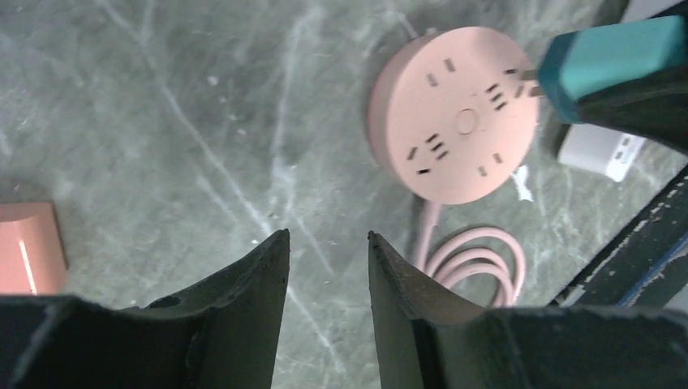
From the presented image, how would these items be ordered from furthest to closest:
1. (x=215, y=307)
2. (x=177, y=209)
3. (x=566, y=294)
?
(x=566, y=294), (x=177, y=209), (x=215, y=307)

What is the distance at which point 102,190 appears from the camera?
183 millimetres

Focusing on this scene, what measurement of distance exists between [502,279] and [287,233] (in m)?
0.21

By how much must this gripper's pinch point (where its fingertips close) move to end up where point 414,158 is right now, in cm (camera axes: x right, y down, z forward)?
(4.7, -3.9, 4.8)

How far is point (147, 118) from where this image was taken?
7.04 inches

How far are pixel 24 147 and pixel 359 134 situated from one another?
0.17 m

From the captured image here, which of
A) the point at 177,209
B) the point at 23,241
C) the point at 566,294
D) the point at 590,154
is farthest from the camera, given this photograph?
the point at 566,294

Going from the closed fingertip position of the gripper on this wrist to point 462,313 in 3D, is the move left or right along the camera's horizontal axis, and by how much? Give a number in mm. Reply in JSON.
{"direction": "right", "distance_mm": 29}

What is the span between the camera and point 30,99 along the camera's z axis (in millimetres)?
163

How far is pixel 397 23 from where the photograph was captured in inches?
7.89

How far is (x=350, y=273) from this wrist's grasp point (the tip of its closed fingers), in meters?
0.10

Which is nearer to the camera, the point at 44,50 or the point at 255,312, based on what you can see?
the point at 255,312

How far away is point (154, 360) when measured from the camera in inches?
1.89

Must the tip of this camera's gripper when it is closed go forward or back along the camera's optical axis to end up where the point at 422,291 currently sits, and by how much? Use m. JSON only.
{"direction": "back", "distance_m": 0.066}

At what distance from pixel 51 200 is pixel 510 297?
1.057ft

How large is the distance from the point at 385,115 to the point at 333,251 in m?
0.10

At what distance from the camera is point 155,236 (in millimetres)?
198

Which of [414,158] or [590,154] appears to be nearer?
[414,158]

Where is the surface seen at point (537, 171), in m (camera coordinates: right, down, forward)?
(0.148, -0.019, 0.264)

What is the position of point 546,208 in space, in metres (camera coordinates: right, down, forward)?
(0.163, 0.010, 0.279)

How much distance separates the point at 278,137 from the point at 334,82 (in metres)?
0.04

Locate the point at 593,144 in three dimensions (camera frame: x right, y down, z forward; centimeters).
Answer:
(16.5, -3.4, 22.8)

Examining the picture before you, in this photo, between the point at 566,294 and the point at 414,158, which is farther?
the point at 566,294

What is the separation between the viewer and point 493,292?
29.2 centimetres

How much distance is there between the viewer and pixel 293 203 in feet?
0.71

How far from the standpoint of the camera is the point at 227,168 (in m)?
0.20

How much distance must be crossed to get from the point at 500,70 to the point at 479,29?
26 millimetres
